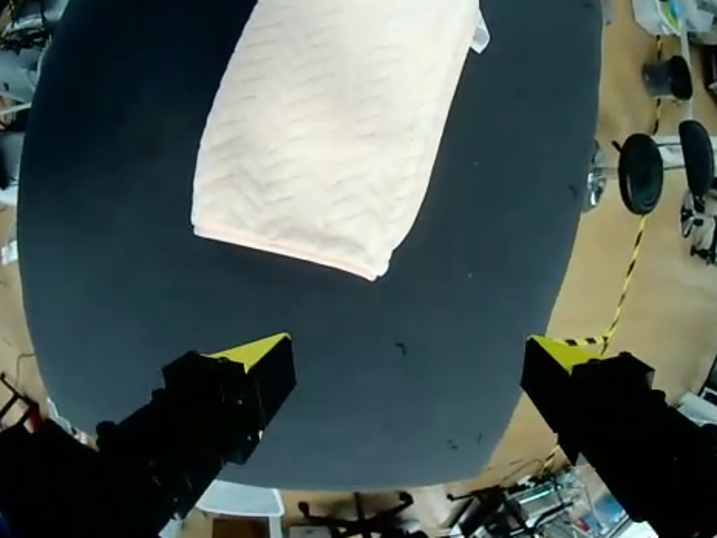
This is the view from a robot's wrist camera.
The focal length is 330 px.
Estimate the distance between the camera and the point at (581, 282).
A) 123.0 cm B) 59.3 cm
A) 123.0 cm
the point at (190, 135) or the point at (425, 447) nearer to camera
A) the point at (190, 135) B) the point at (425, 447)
A) the point at (190, 135)
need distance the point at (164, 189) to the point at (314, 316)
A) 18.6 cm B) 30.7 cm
A) 18.6 cm
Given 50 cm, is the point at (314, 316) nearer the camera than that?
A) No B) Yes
B) Yes
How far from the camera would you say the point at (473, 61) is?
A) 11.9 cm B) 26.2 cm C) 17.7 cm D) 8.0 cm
B) 26.2 cm
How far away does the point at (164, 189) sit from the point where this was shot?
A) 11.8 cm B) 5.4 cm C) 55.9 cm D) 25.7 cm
D) 25.7 cm
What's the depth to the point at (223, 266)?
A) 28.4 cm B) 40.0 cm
A) 28.4 cm
